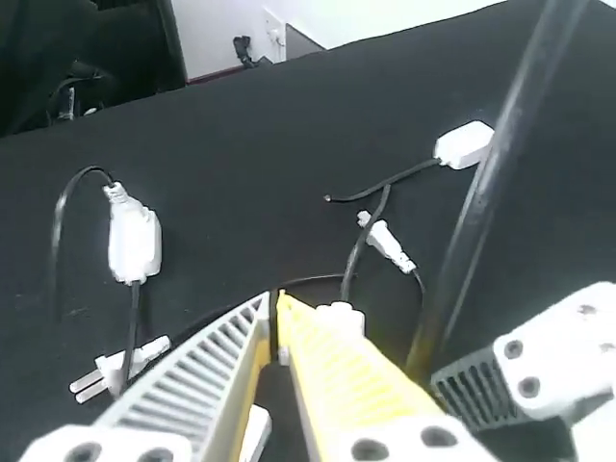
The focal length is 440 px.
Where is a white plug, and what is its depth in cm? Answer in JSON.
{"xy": [136, 244], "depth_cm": 29.8}
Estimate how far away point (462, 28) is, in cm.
53.6
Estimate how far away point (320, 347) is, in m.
0.098
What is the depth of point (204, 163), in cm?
38.2
